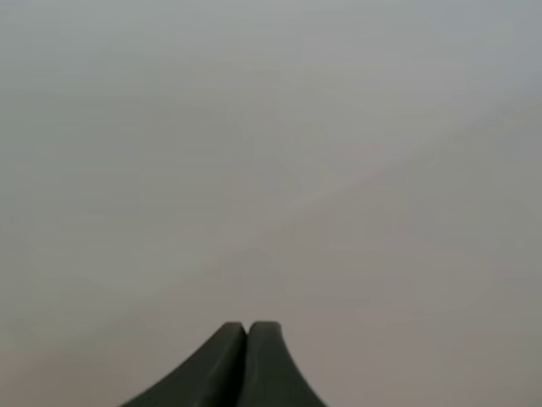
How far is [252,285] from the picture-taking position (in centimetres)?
41.9

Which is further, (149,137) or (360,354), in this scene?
(360,354)

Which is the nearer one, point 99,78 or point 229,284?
point 99,78

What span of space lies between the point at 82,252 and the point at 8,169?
86 millimetres

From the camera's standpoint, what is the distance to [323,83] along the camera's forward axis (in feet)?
1.093

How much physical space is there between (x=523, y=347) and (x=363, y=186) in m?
0.212

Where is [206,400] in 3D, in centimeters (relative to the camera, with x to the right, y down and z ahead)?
(-1.0, 3.1, 7.7)

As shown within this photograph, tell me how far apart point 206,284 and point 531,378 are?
0.304 meters

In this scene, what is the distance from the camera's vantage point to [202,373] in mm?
86

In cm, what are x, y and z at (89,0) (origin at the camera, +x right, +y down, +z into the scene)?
(-11.7, -13.2, 32.9)

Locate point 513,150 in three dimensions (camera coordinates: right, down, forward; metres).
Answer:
(0.171, -0.037, 0.336)

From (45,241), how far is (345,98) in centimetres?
27.5

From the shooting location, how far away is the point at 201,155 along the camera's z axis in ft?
1.214

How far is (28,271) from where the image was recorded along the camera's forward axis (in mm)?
442

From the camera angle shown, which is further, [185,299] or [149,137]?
[185,299]

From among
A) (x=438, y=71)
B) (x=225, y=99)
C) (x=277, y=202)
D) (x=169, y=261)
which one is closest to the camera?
(x=438, y=71)

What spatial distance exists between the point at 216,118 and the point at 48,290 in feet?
0.754

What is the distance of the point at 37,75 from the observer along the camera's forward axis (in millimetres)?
358

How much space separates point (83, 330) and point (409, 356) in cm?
29.9

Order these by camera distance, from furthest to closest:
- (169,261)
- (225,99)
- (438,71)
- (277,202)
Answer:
(169,261) > (277,202) > (225,99) > (438,71)

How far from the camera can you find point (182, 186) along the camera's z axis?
384 millimetres

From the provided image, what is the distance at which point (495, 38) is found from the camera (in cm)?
30.5

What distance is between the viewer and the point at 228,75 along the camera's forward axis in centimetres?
34.0
